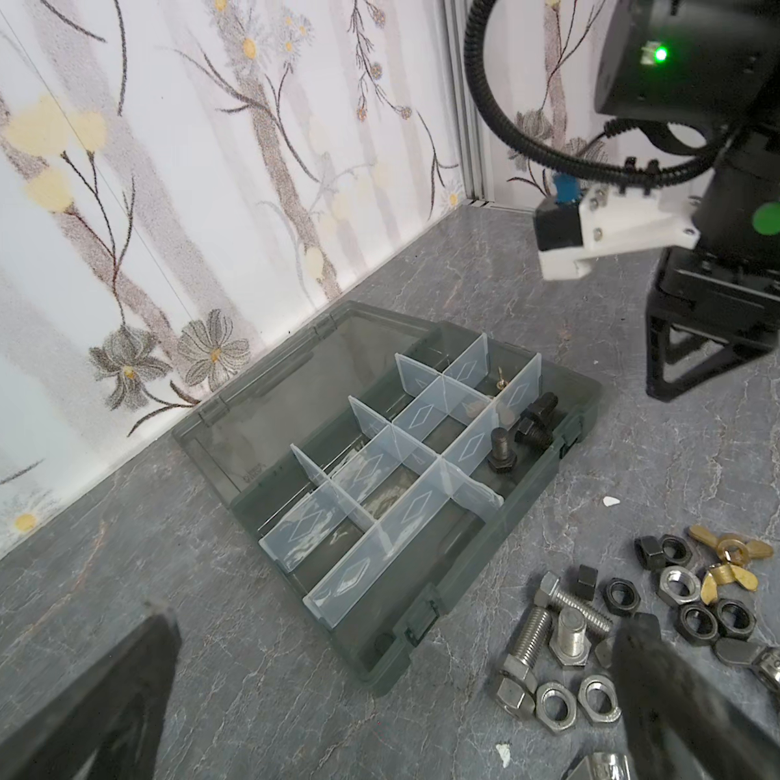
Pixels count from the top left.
Which way should the end effector shift to line up with the containers at (420, 502), left or right?
Answer:
right
Does the TCP fall short of the containers at (420, 502) after 10 cm along its heading? (yes/no)
Answer:
Yes.
